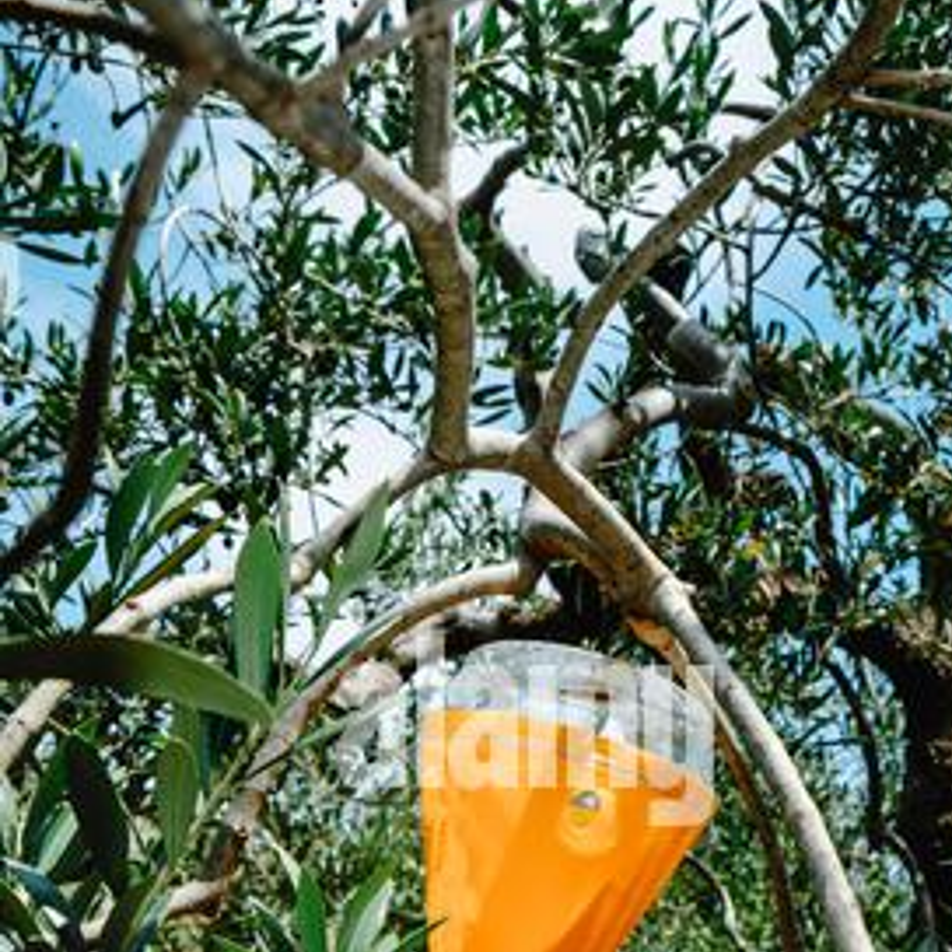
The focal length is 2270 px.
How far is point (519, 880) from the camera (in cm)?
106.0
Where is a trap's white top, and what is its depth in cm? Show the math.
Location: (586, 698)
Endpoints: (460, 670), (712, 733)
Size in the image = √((712 − 460)² + (733 − 670)²) = 260 px
Real size ≈ 14.6 cm
Distance = focal length × real size ÷ size in the image = 2270 × 14.6 ÷ 260 = 127.5 cm
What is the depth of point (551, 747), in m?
1.059
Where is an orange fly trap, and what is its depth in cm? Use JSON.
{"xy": [544, 841], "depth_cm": 105.8}
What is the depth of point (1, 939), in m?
0.993
